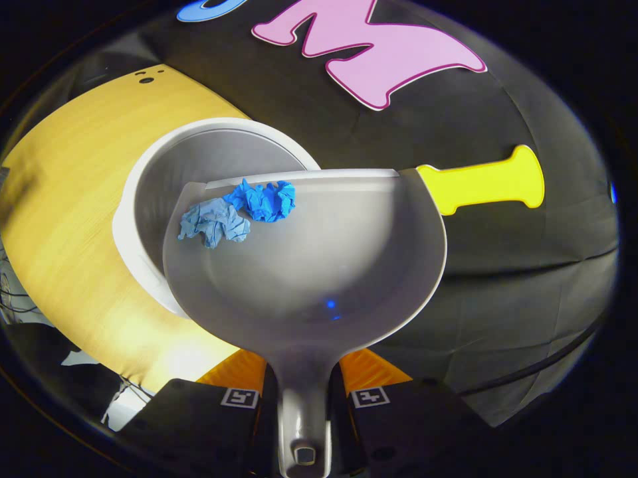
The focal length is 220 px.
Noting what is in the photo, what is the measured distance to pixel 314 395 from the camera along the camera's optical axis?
72 mm

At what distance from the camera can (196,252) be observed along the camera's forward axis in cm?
14.7

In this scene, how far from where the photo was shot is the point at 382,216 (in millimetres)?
175

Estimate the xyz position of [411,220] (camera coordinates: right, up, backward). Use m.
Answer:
(0.079, 0.018, -0.169)

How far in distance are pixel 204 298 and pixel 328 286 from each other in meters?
0.092

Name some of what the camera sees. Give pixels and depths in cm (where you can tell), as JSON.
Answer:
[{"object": "garbage bin", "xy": [137, 200]}, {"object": "dustpan", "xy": [310, 265], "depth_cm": 16.3}]

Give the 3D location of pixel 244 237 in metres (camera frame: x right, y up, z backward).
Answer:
(-0.059, 0.002, -0.164)

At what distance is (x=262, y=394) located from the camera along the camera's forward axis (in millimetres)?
62

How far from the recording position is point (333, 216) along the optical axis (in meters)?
0.173

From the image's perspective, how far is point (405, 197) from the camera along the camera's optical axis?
0.580 ft

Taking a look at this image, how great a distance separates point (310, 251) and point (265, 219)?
0.046 m

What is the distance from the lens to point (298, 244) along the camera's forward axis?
167mm

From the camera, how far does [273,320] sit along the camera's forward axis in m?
0.137

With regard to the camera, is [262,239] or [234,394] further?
[262,239]

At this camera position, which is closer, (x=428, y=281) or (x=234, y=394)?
(x=234, y=394)

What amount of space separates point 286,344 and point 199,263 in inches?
3.78
